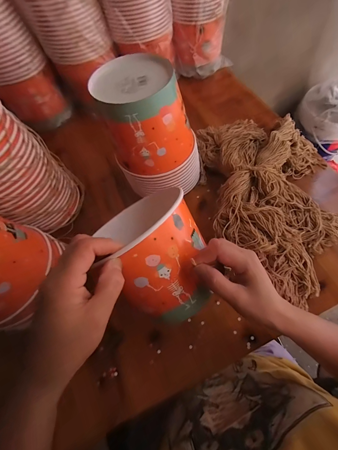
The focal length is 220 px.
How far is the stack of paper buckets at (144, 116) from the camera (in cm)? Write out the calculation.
Opposite edges: (141, 53), (185, 194)
True size ≈ 27.6 cm
Size in pixels = √((185 − 141)² + (194 − 53)²) = 148 px
Depth = focal length × true size ÷ size in pixels = 220 × 27.6 ÷ 148 = 41.0 cm
